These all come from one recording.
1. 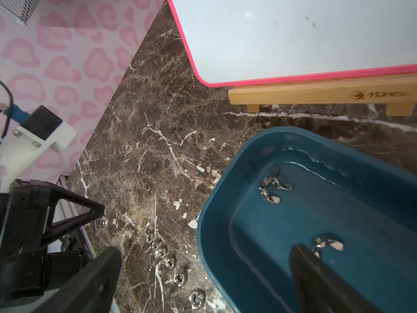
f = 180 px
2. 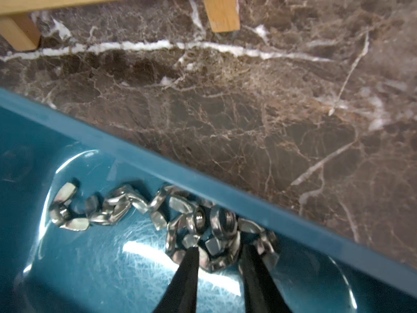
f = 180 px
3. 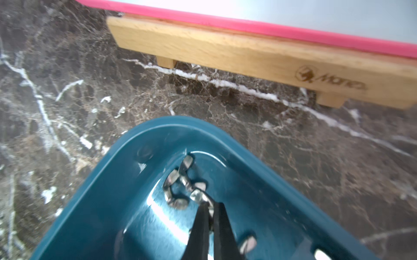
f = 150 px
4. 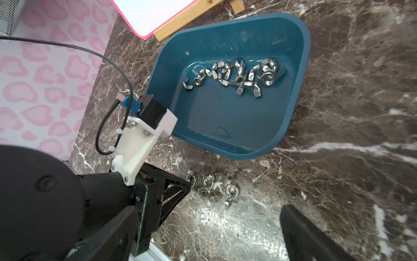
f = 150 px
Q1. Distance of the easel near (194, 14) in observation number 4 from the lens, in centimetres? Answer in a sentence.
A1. I'd say 27.6 cm.

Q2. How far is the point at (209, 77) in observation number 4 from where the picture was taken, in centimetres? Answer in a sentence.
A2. I'd estimate 28.6 cm.

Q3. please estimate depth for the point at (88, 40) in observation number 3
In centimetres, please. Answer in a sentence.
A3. I'd say 18.1 cm.

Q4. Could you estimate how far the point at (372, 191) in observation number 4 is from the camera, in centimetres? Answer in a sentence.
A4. I'd say 14.9 cm.

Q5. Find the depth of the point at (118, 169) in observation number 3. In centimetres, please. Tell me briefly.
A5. Maybe 9.3 cm.

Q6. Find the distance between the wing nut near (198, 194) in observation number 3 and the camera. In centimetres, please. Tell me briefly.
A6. About 12.9 cm.

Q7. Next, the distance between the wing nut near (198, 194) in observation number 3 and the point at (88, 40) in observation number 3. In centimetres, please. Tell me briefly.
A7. Best guess: 21.6 cm.

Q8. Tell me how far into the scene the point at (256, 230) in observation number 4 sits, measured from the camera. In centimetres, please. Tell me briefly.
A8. Maybe 19.2 cm.

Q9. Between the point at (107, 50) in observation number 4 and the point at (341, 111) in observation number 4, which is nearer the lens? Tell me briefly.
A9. Looks like the point at (341, 111) in observation number 4.

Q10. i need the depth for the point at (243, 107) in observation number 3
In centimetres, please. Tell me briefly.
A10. Estimated at 14.0 cm.

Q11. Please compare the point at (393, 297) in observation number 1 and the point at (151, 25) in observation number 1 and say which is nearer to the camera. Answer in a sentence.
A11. The point at (393, 297) in observation number 1 sits closer.

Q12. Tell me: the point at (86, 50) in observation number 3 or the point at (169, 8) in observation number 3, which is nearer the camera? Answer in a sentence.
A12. I'd say the point at (169, 8) in observation number 3.

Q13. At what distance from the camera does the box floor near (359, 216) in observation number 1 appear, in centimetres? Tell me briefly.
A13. Close to 18.3 cm.

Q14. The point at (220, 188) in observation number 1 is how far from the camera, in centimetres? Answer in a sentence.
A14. I'd estimate 20.0 cm.

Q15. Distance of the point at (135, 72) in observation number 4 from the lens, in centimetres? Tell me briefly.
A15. About 44.4 cm.

